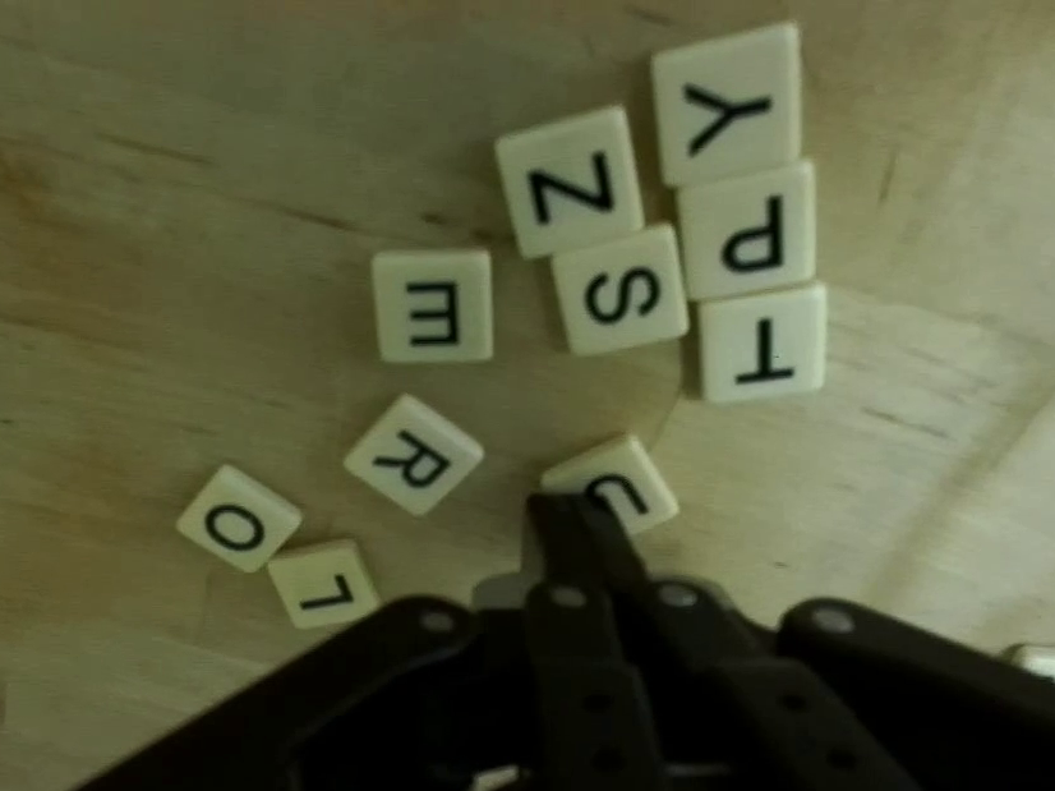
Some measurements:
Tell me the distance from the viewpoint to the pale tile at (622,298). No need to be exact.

The pale tile at (622,298) sits about 15 centimeters away.

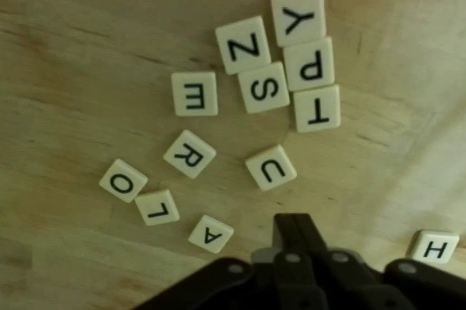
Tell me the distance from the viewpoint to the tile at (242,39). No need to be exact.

The tile at (242,39) sits about 16 centimeters away.

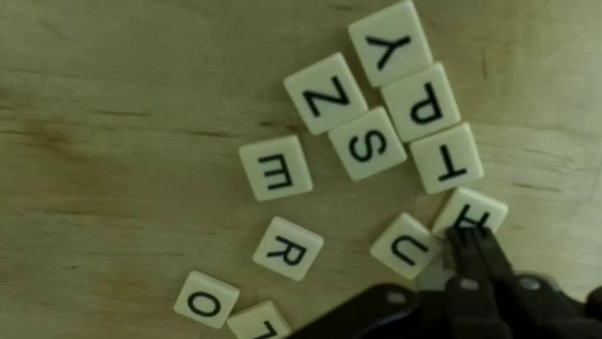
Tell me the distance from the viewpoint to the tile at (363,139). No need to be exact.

The tile at (363,139) sits about 15 centimeters away.

